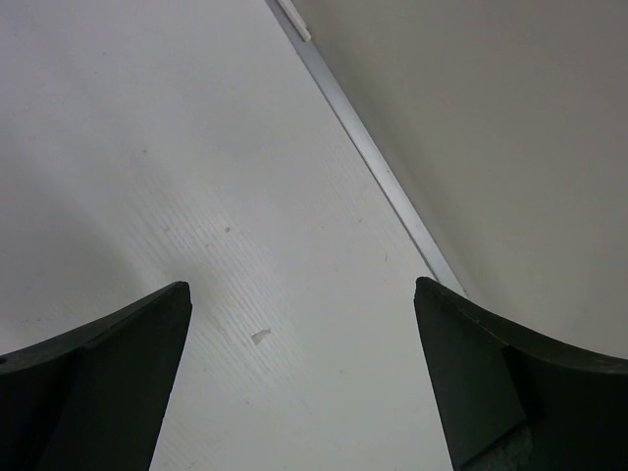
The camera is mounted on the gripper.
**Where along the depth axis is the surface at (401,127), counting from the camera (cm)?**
37.2 centimetres

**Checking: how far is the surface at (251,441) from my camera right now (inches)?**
12.6 inches

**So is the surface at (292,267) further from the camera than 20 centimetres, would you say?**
Yes

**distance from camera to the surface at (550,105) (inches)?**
10.0 inches

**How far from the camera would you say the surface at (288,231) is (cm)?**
34.2 centimetres

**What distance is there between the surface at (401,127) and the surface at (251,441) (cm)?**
31.2 centimetres

